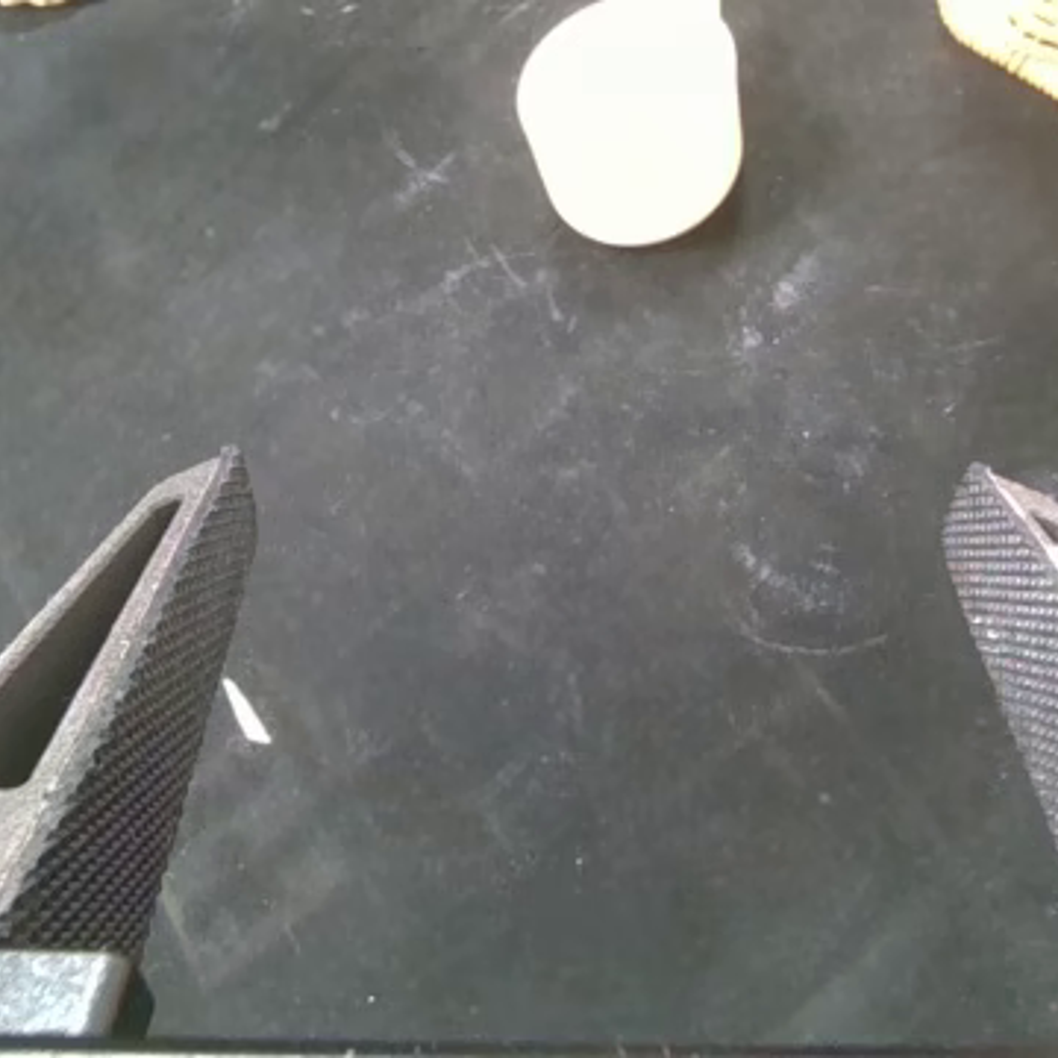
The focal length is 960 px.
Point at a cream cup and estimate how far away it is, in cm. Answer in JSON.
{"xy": [630, 119], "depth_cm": 23.5}
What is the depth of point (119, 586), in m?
0.103
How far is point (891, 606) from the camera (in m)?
0.217
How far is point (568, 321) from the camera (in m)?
0.265
